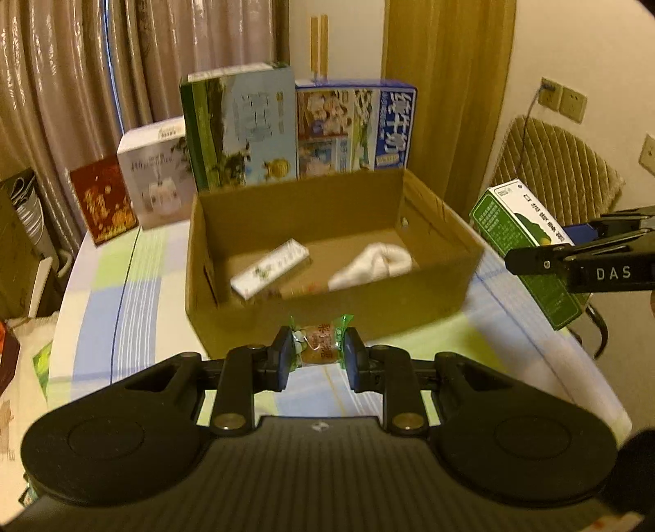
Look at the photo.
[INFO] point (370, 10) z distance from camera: 56.7 cm
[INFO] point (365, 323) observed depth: 34.3 cm
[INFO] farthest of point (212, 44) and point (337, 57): point (212, 44)
